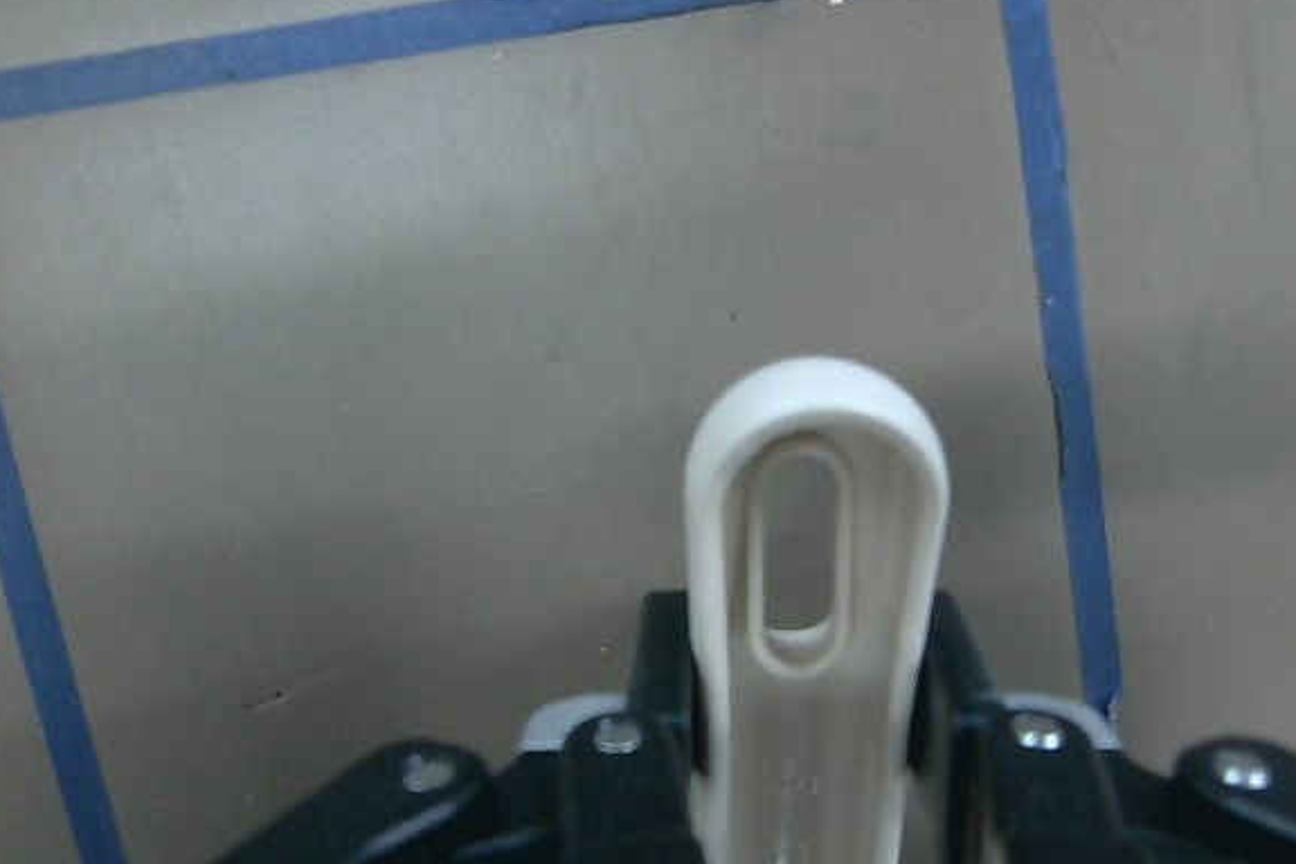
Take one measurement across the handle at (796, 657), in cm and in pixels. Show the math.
Real size ≈ 3.0 cm
Edges: (696, 657), (919, 657)
Size in the image = 919 - 696 = 223 px
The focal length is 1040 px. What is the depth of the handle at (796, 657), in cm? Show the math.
Distance from the camera = focal length * real size / size in the image = 1040 * 3.0 / 223 = 14.0 cm
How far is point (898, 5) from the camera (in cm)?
22.7
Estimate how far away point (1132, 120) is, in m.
0.23
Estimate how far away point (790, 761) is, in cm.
15.8
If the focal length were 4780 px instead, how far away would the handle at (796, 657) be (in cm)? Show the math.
Distance from the camera = focal length * real size / size in the image = 4780 * 3.0 / 223 = 64.3 cm
